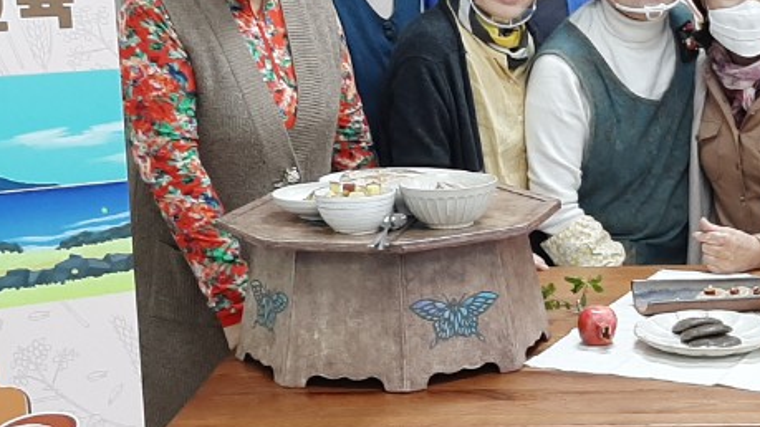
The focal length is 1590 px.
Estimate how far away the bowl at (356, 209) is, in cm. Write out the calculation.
Opposite edges: (315, 199), (396, 202)
Actual size ≈ 11.5 cm
Size in pixels = √((396 − 315)² + (202 − 199)²) = 81 px
Distance from the camera = focal length × actual size ÷ size in pixels = 1590 × 11.5 ÷ 81 = 225.7 cm
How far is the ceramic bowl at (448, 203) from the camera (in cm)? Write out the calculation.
Opposite edges: (398, 185), (499, 188)
Actual size ≈ 14.5 cm
Size in pixels = √((499 − 398)² + (188 − 185)²) = 101 px
Distance from the camera = focal length × actual size ÷ size in pixels = 1590 × 14.5 ÷ 101 = 228.3 cm
